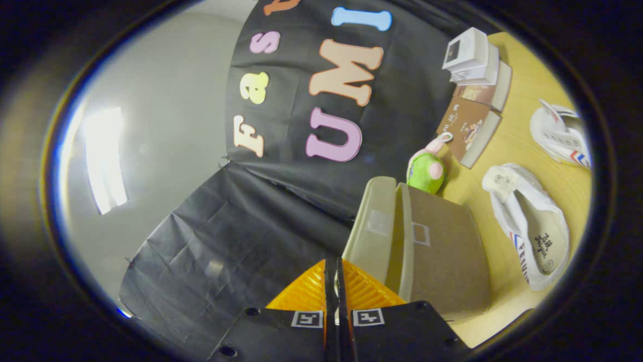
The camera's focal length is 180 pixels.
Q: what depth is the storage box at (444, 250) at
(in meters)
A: Estimated at 0.163 meters.
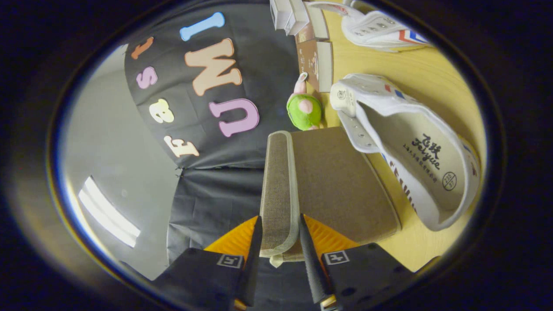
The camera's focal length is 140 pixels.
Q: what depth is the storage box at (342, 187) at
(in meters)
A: Estimated at 0.169 meters.
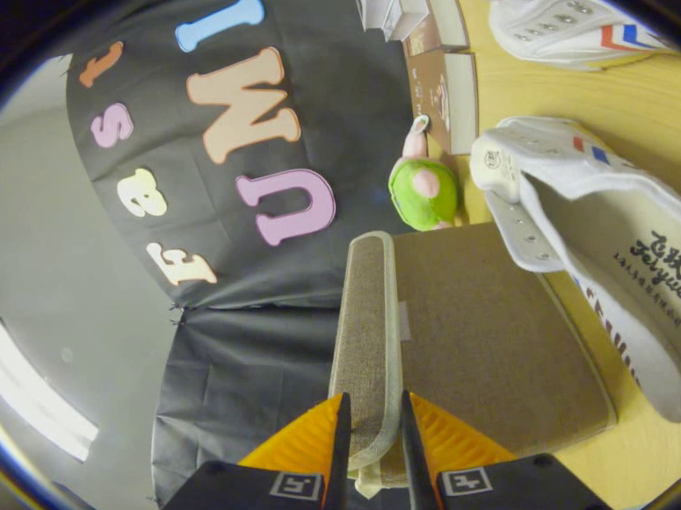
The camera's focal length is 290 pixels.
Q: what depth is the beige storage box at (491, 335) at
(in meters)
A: Estimated at 0.159 meters.
